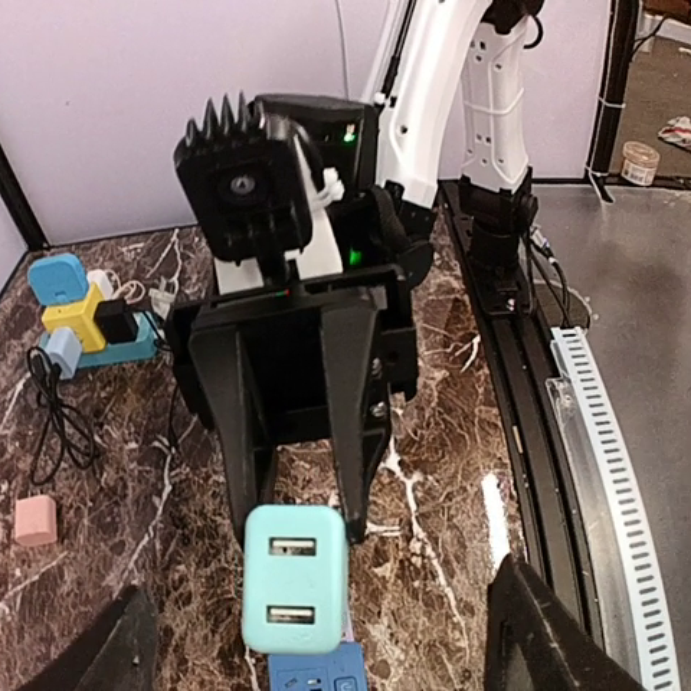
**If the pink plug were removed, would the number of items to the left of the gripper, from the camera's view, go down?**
Yes

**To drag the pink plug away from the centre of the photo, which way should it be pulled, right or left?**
Left

